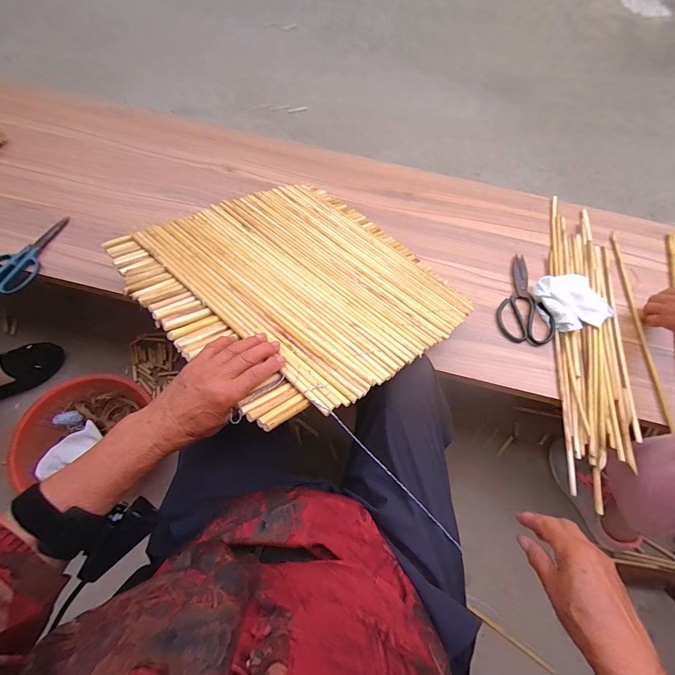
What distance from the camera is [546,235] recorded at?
0.708 meters

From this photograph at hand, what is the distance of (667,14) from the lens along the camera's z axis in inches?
59.66

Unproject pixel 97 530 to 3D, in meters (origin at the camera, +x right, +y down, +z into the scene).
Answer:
(-0.213, 0.172, 0.291)

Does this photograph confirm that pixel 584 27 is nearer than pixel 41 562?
No

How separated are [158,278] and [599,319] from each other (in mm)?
760

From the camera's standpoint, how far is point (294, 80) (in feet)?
3.981

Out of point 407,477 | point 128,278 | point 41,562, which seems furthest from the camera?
point 128,278

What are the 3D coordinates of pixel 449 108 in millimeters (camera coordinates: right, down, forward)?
(426, -867, 1244)

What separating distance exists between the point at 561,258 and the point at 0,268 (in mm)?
1062

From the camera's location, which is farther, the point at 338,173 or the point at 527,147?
the point at 527,147

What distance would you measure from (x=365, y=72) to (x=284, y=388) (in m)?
1.401

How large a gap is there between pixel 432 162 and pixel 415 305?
86.1 cm

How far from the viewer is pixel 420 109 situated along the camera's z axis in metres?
1.226

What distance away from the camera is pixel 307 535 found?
0.320 m

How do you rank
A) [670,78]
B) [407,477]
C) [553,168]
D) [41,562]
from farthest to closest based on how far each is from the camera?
[670,78]
[553,168]
[407,477]
[41,562]

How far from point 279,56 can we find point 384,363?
1.430m

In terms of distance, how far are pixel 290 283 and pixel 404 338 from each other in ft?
0.611

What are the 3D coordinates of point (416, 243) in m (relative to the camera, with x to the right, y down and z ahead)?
(0.162, -0.194, 0.676)

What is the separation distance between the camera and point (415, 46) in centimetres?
132.3

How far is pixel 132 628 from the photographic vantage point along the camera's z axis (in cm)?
18.8

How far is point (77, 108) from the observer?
3.126 ft

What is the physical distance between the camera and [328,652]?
8.10 inches

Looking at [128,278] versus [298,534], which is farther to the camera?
[128,278]
